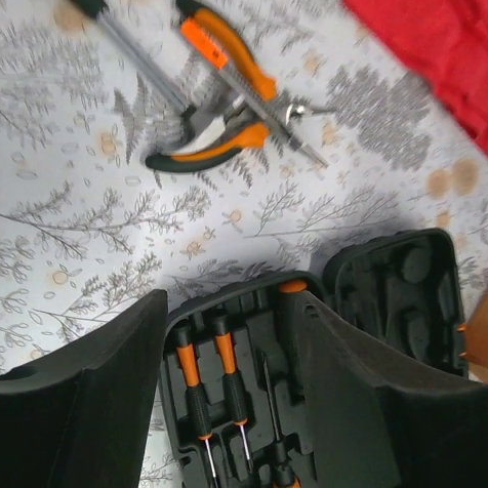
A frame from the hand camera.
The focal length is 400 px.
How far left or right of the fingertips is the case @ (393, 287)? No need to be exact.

6 in to the right

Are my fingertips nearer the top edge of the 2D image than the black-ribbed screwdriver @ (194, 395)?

yes

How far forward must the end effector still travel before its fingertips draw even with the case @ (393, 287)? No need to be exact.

5 in

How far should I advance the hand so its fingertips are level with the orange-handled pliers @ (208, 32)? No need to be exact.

8 in

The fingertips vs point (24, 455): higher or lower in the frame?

higher

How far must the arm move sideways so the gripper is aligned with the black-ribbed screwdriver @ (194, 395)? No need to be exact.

1 in to the left

